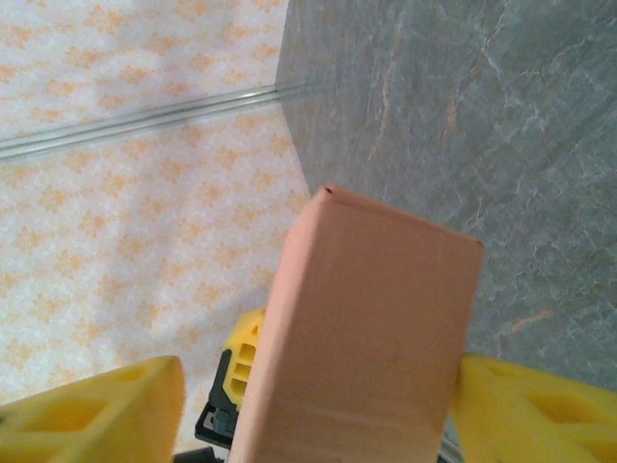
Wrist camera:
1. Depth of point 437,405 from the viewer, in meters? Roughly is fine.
0.08
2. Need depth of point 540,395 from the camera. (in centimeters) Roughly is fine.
7
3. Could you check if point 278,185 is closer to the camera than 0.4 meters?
No.
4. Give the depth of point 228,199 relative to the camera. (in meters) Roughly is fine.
0.84
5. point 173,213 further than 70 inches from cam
No.
